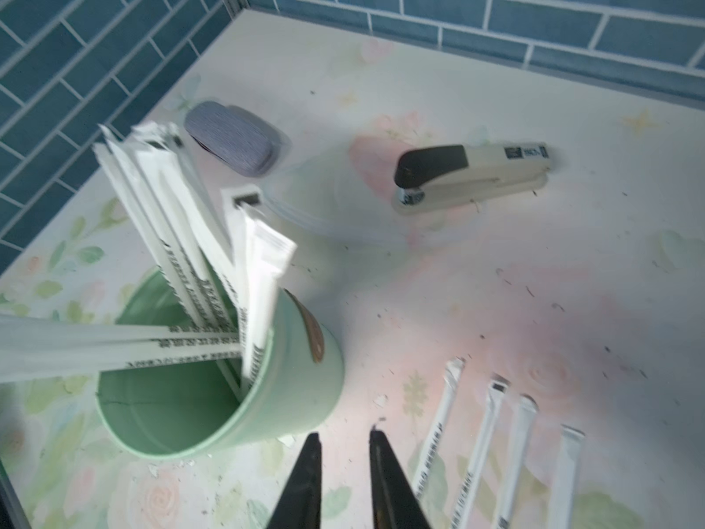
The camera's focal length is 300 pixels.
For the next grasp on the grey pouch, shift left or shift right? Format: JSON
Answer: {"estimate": "left"}
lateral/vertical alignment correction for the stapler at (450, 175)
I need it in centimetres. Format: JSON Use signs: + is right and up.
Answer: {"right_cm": 10.6, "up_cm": 3.9}
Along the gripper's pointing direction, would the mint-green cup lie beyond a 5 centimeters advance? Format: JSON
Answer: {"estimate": true}
